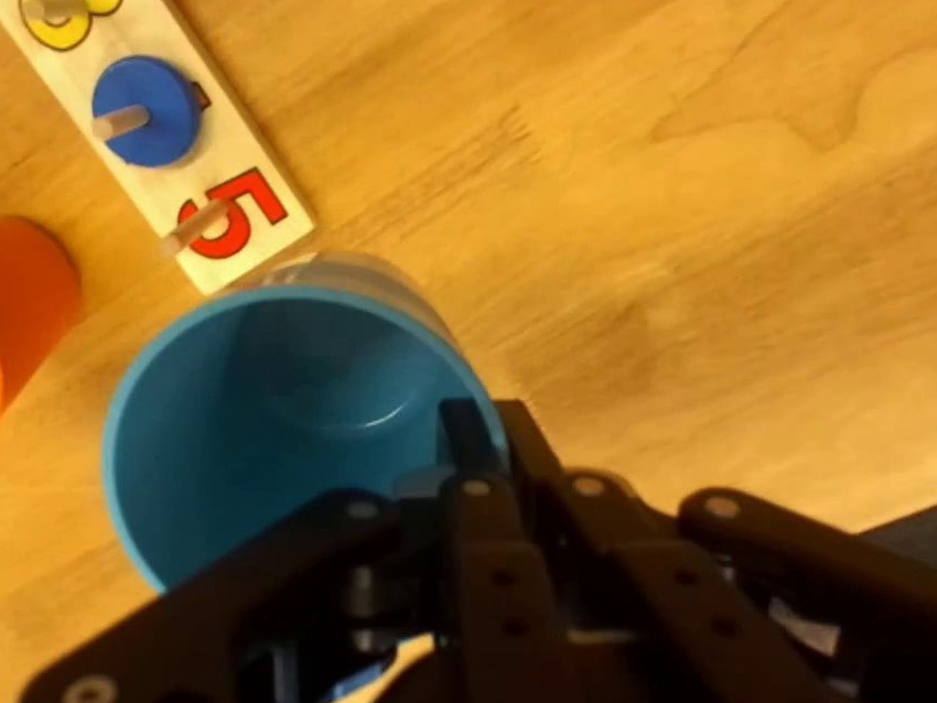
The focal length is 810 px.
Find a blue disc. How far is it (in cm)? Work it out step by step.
Location: (170, 112)
Opposite edges: (147, 55), (147, 168)
Size in the image = 168 - 55 = 113 px
True size: about 3.8 cm
Distance = focal length * true size / size in the image = 810 * 3.8 / 113 = 27.2 cm
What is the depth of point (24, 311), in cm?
28.4
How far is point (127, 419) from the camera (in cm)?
15.0
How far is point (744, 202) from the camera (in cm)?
28.5
